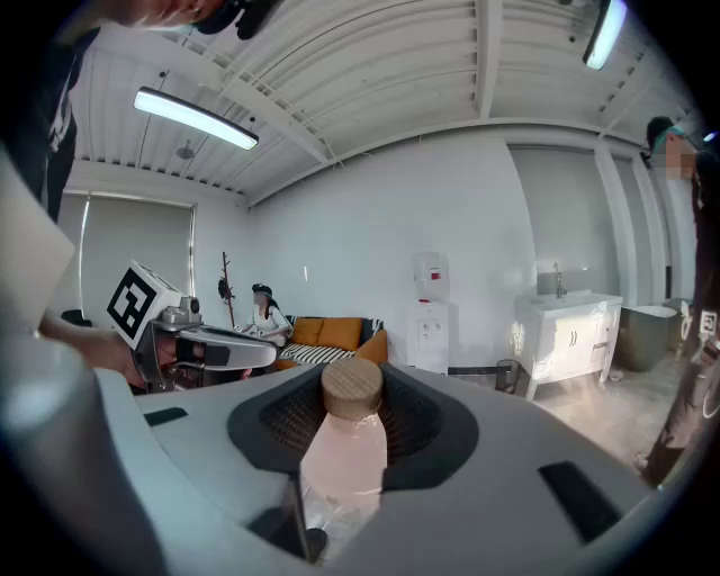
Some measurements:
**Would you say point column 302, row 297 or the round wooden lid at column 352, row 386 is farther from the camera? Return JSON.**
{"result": "point column 302, row 297"}

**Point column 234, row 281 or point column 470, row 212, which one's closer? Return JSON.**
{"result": "point column 470, row 212"}

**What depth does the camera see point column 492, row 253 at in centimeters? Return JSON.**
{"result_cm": 141}

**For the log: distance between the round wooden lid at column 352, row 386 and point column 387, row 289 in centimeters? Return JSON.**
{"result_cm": 184}

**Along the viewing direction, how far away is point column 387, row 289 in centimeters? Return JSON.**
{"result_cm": 189}

